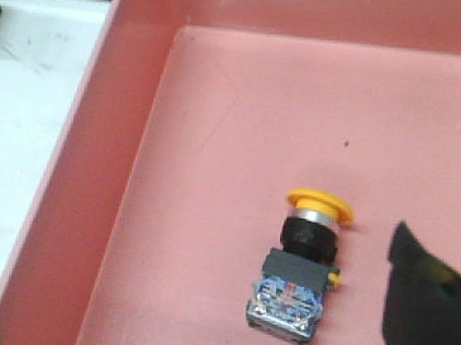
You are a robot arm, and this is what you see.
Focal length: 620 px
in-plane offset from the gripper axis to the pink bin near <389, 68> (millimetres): right by 139; down by 37
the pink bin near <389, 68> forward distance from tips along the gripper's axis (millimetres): 310
